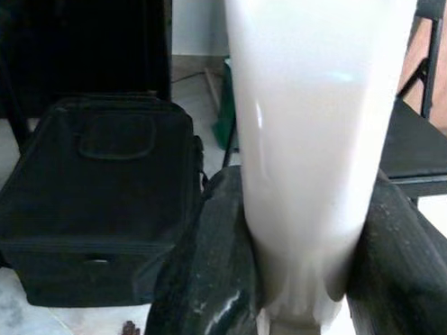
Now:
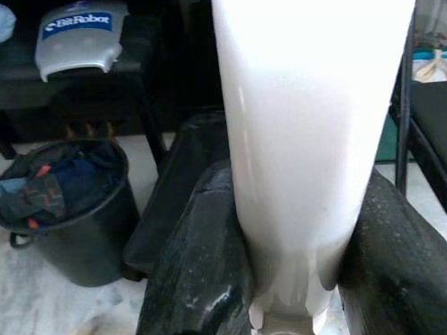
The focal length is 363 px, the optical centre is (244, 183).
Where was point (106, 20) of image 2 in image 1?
out of view
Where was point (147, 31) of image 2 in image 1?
[7, 2]
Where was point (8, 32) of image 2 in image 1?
out of view
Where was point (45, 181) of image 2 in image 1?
out of view
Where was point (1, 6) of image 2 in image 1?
out of view
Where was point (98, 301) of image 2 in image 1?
out of view
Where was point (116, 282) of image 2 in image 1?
out of view
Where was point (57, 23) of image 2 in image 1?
out of view
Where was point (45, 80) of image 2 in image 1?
out of view
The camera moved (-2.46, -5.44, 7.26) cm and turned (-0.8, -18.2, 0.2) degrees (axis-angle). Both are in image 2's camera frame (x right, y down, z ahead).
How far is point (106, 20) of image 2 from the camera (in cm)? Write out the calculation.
In image 1: out of view, so can't triangulate
Depth by eye ≈ 78.0 cm
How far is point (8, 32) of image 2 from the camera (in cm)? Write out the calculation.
In image 1: out of view, so can't triangulate
Depth by eye ≈ 82.6 cm
